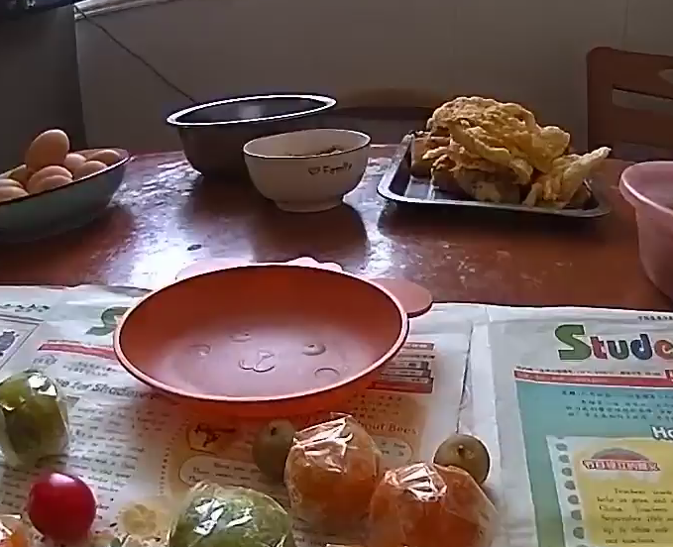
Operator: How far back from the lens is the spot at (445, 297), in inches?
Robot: ~15.3 inches.
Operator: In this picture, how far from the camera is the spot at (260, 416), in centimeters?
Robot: ~26.5 centimeters.
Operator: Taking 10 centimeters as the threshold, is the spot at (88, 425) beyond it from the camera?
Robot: Yep.
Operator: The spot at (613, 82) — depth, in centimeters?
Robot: ~110.4 centimeters.
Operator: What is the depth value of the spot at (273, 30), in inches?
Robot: ~51.8 inches.
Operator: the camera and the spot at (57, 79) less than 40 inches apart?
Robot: Nope.
